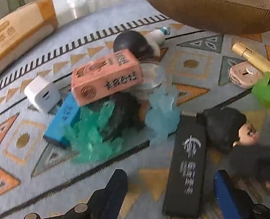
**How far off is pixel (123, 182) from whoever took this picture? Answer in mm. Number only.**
105

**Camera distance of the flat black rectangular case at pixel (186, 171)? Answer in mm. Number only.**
109

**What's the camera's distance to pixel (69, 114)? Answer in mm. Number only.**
152

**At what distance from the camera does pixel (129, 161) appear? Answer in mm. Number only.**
132

